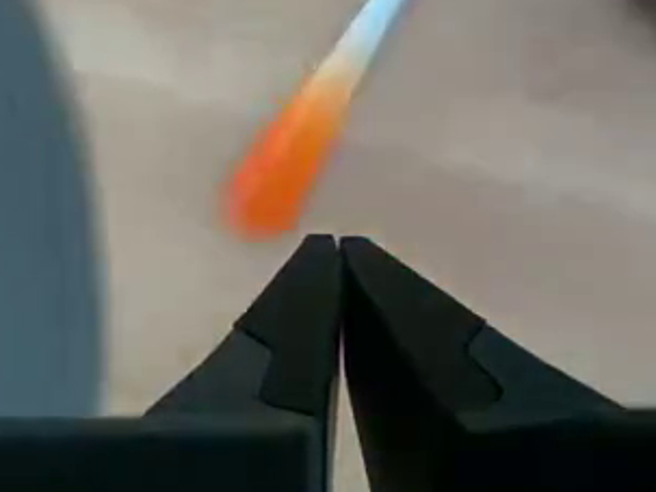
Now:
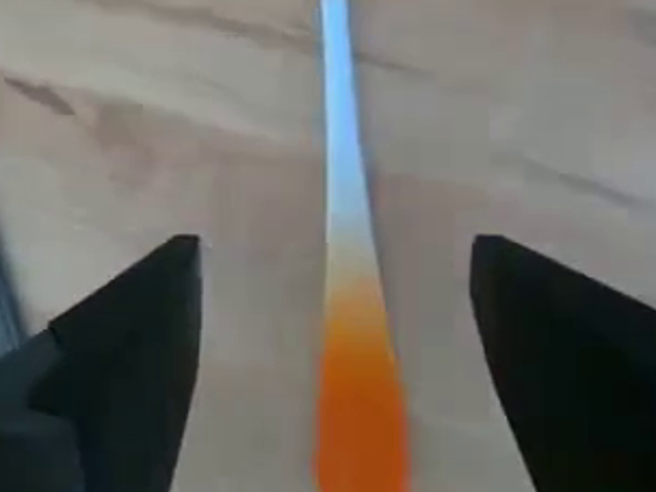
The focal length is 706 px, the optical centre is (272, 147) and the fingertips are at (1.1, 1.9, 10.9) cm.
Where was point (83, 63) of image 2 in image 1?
out of view
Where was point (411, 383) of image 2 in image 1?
[339, 152]
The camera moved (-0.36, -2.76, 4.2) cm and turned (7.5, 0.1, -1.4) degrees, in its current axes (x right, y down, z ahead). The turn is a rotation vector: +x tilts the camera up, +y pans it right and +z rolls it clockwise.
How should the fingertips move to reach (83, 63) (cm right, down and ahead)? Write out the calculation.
In image 1: out of view, so can't triangulate
Depth by eye ≈ 14.6 cm
Right of the camera = (x - centre x) · depth / focal length = (83 - 272) · 14.6 / 706 = -3.9 cm
Down from the camera = (y - centre y) · depth / focal length = (63 - 147) · 14.6 / 706 = -1.7 cm
Offset = (right, down, depth) - fingertips = (-3.9, -1.7, 14.6) - (1.1, 1.9, 10.9) = (-5.0, -3.6, 3.7) cm
Between the fingers? no
